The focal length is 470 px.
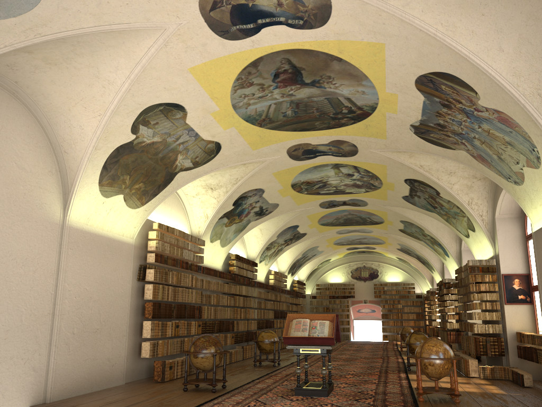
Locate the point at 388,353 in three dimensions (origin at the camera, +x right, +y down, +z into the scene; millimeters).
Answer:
(6418, 7638, 25576)

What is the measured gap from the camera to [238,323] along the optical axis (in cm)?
2208

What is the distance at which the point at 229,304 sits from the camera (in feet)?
68.8

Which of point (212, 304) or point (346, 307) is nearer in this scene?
point (212, 304)

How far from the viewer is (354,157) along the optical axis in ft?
54.4

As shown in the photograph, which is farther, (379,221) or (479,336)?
(379,221)

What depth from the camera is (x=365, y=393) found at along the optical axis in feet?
38.7

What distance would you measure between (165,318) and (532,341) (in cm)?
1150

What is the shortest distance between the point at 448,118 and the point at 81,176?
8.93 metres

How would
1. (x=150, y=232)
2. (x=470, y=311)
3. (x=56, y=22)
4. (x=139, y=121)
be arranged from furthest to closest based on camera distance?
1. (x=470, y=311)
2. (x=150, y=232)
3. (x=139, y=121)
4. (x=56, y=22)

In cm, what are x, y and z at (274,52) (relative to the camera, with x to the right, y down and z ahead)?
(9, -348, 1020)

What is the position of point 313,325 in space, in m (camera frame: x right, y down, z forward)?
(1.06, 2.79, 11.64)

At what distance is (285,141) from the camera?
597 inches

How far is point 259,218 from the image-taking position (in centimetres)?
2210

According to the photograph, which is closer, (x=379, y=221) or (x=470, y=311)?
(x=470, y=311)

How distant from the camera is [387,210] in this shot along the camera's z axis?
23.7 meters

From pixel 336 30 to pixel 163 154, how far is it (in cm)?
607

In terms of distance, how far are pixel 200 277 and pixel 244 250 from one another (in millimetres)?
6595

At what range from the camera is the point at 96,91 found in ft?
33.4

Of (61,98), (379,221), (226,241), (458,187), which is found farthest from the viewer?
(379,221)

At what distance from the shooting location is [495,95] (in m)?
9.20

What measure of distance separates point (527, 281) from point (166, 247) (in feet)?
38.9

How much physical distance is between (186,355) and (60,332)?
10.4 feet
